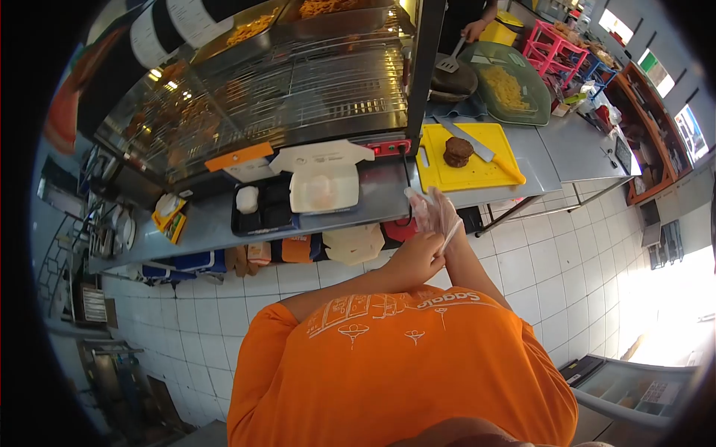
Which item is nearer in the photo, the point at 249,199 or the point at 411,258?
the point at 411,258

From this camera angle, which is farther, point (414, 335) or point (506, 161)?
point (506, 161)

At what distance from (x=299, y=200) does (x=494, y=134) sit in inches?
26.44

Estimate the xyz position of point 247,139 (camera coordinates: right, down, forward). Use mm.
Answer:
(-400, -246, 571)

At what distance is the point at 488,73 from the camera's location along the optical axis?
0.75 m

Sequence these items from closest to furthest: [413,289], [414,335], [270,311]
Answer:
1. [414,335]
2. [270,311]
3. [413,289]

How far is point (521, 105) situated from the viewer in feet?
2.29

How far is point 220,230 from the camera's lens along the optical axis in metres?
0.69

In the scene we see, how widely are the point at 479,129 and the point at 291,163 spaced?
2.028 ft

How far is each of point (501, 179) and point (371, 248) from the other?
26.54 inches

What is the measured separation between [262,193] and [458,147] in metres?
0.62

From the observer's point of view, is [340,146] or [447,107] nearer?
[340,146]

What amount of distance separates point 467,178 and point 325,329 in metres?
0.60

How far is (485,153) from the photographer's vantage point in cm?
66.0

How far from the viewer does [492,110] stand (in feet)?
2.34

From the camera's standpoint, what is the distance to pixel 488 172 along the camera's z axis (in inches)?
25.71

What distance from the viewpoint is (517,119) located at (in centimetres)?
71.1

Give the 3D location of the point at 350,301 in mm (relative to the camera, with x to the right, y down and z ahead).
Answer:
(-35, 93, 252)

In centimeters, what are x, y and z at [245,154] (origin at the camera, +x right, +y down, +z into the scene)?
(-34.7, -17.5, 49.9)

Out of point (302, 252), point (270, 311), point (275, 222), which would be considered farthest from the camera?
point (302, 252)

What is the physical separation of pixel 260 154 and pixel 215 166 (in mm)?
147

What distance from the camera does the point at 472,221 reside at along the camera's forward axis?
1.41 m

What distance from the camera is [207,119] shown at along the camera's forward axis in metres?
0.50
